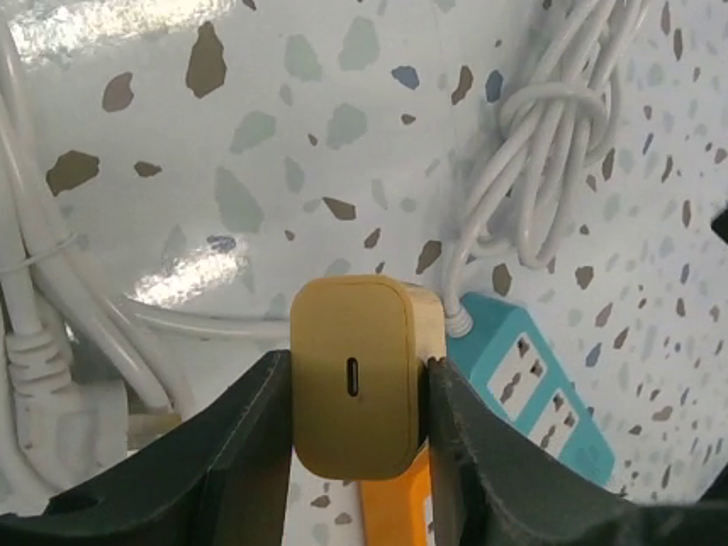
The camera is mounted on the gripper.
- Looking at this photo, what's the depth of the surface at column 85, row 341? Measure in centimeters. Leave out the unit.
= 19.8
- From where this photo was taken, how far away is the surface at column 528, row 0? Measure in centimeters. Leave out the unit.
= 32.2
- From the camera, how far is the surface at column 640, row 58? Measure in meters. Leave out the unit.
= 0.392
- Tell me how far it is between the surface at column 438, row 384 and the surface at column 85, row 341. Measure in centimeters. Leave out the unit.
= 12.2
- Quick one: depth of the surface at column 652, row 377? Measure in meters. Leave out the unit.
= 0.471
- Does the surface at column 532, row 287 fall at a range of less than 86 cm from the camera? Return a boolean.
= true
